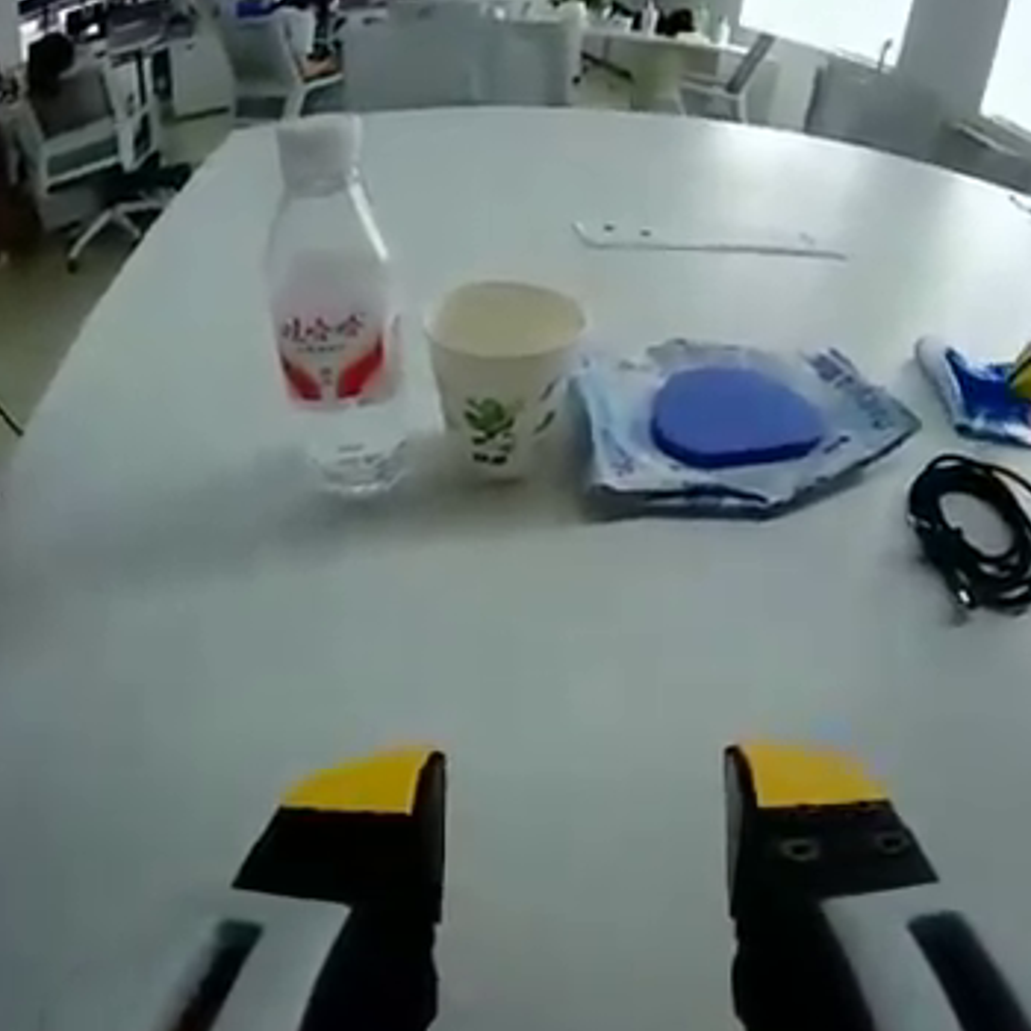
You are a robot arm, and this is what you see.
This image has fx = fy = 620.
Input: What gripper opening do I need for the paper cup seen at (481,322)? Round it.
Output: 6 cm
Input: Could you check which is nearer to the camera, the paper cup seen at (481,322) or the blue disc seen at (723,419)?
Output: The paper cup
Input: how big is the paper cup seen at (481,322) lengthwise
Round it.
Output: 10 cm
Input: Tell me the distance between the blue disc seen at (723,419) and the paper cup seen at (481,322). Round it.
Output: 15 cm
